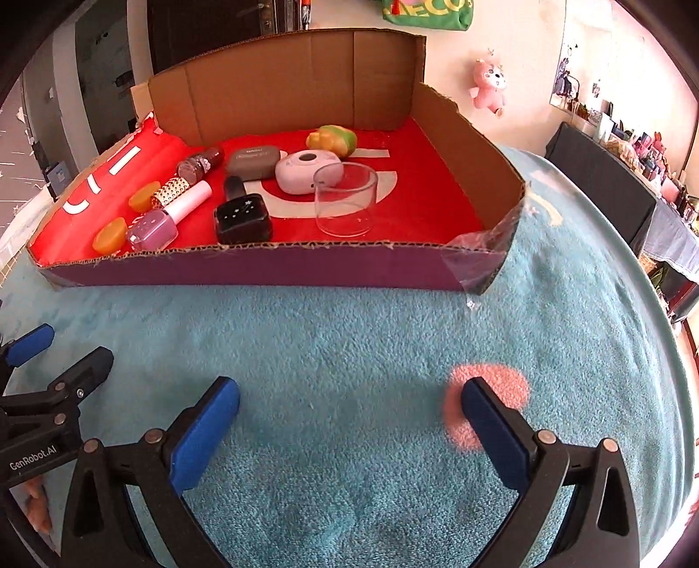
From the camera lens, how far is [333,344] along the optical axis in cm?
12.1

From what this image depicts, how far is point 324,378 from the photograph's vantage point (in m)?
0.111

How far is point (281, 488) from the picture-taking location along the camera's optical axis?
8.3 centimetres

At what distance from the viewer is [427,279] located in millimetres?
125

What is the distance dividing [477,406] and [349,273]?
7.9 centimetres

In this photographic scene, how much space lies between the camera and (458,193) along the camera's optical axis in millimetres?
148

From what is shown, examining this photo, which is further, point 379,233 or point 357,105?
point 357,105

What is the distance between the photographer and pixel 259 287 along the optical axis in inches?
5.49

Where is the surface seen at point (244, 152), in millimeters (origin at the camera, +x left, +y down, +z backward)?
(96, -137, -201)

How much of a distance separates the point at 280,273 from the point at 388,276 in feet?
0.165

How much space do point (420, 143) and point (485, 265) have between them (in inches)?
6.79

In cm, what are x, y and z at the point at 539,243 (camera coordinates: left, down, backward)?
(-15.0, -4.7, -17.0)

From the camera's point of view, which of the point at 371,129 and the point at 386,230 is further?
the point at 371,129

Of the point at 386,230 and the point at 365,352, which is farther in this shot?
the point at 386,230

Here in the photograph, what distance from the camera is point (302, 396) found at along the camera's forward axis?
106 millimetres

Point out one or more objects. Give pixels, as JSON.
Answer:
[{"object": "clear plastic cup", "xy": [344, 199]}]

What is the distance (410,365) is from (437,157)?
163 millimetres

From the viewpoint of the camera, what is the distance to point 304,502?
0.080 m
